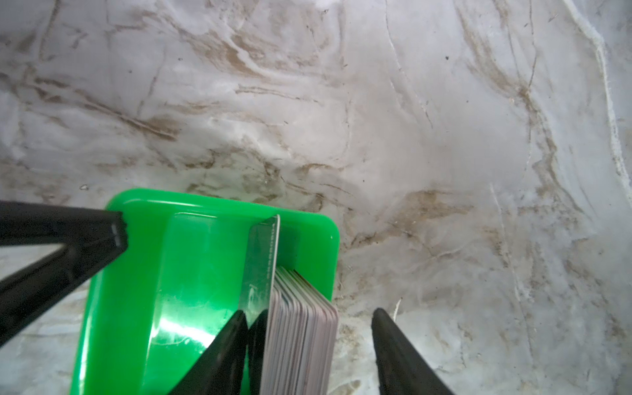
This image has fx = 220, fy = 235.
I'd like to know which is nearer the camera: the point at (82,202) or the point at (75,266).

the point at (75,266)

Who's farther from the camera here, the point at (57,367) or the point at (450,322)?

the point at (450,322)

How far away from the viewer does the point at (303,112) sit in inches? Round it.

6 in

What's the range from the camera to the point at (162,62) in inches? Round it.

5 in

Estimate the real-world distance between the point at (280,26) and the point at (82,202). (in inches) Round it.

6 in

